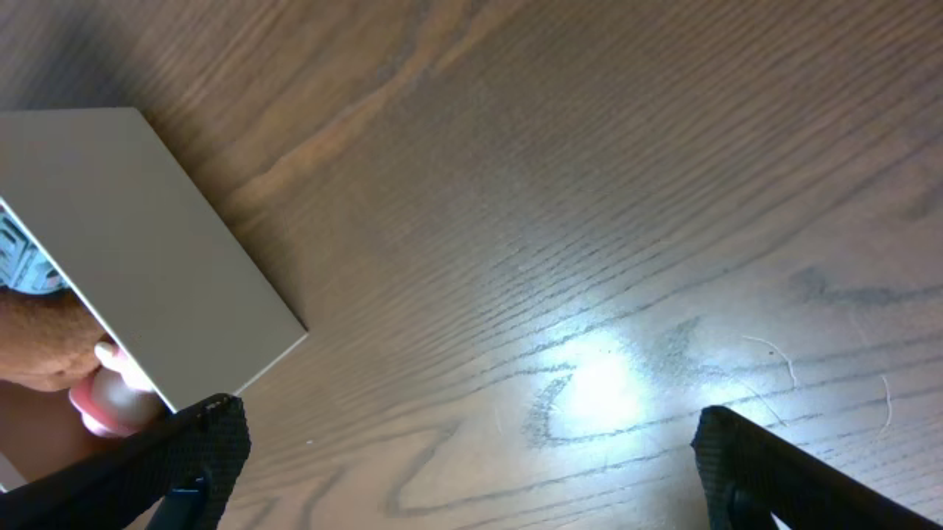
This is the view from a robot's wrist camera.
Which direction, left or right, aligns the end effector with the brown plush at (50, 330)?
Measured against the claw, the brown plush at (50, 330) lies left.
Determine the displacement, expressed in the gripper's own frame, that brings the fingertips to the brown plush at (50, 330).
Measured from the fingertips in the gripper's own frame, the brown plush at (50, 330) lies 262 mm left, 91 mm down and 179 mm forward.
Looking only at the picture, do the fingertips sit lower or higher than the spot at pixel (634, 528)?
In the picture, the fingertips appear higher than the spot at pixel (634, 528).
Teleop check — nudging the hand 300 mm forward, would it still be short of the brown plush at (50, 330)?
No.
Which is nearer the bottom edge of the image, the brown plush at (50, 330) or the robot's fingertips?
The robot's fingertips are nearer the bottom of the image than the brown plush at (50, 330).
